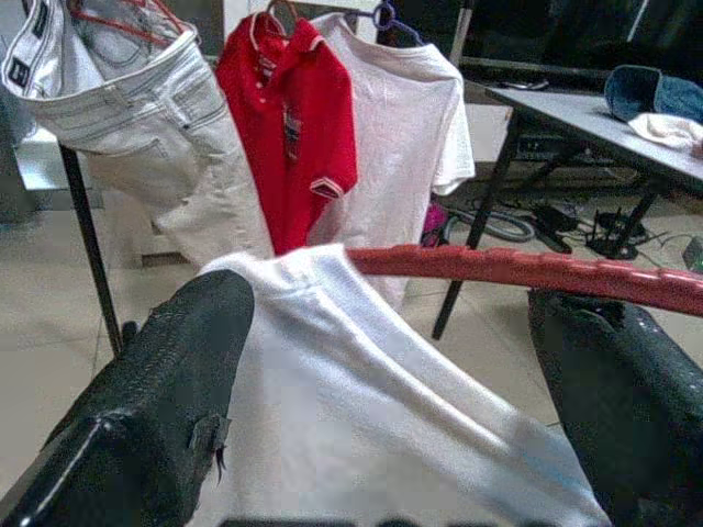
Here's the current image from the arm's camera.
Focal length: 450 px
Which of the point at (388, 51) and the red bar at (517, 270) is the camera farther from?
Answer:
The point at (388, 51).
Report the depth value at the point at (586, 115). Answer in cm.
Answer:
Roughly 86.1 centimetres.
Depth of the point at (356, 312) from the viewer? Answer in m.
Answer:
Roughly 0.111 metres.
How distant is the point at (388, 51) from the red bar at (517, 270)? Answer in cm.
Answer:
Roughly 77.0 centimetres.
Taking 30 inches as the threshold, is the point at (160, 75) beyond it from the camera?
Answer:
Nope.
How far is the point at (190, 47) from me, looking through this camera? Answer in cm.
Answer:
Roughly 57.7 centimetres.
